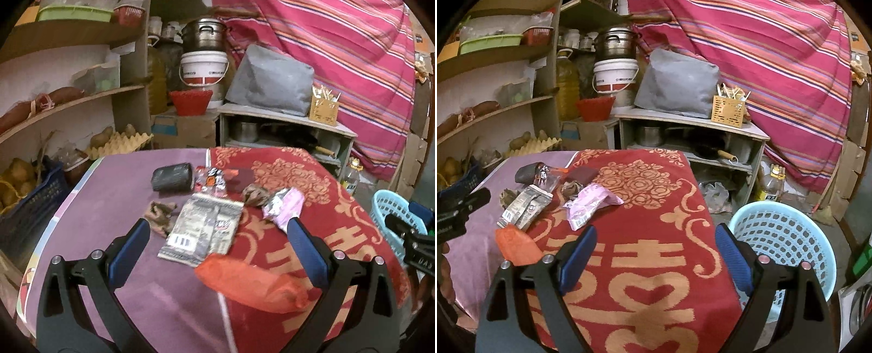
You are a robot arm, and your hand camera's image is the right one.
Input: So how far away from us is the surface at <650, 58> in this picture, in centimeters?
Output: 76.3 cm
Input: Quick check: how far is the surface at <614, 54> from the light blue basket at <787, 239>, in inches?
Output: 46.6 in
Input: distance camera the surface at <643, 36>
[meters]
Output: 0.884 m
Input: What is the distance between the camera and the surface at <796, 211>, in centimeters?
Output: 26.4 cm
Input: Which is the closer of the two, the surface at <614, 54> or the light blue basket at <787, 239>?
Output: The light blue basket at <787, 239>
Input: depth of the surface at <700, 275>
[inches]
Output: 7.4 in
